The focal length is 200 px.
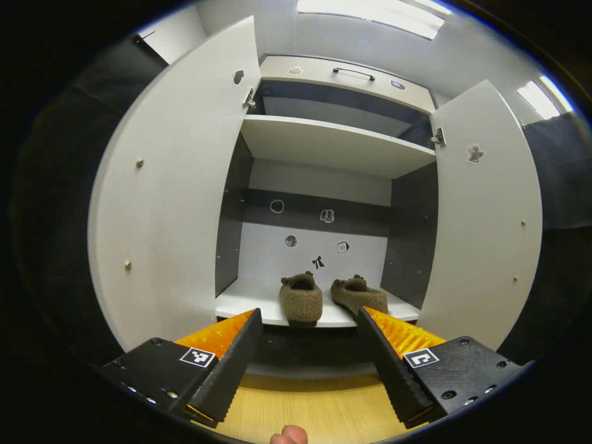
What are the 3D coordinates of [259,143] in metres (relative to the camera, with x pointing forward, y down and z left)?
(0.472, -0.231, 0.100)

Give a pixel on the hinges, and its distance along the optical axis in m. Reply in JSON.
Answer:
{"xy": [439, 137], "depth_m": 0.333}

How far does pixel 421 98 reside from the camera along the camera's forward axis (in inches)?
13.95

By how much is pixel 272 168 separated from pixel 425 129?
1.549 ft

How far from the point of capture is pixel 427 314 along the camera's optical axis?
1.102 ft

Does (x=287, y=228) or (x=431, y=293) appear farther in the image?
(x=287, y=228)

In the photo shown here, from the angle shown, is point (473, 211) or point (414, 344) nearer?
point (414, 344)

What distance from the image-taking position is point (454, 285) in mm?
275

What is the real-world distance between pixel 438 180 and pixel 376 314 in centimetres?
40.2

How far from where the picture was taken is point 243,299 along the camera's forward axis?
0.419 metres

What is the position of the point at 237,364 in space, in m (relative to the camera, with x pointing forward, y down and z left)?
(0.080, 0.090, 0.037)

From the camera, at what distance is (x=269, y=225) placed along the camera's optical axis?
59.6 cm

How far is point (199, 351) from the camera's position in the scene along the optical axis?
71mm

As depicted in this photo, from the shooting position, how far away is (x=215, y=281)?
0.388 m

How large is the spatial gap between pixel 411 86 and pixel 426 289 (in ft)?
2.062

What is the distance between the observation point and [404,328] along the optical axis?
0.315ft

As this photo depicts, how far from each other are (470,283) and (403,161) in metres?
0.372
